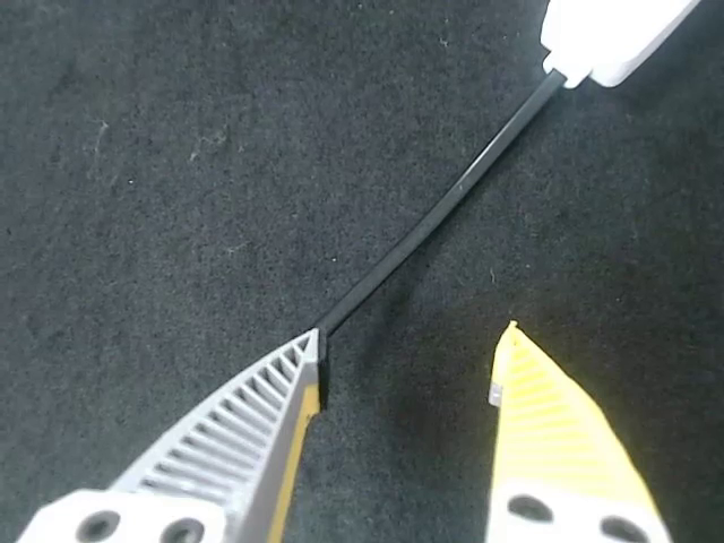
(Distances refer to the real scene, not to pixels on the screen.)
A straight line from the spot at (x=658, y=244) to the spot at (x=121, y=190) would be 162 mm long.
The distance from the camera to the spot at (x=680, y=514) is 128 mm.
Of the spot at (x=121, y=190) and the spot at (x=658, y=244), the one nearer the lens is the spot at (x=658, y=244).
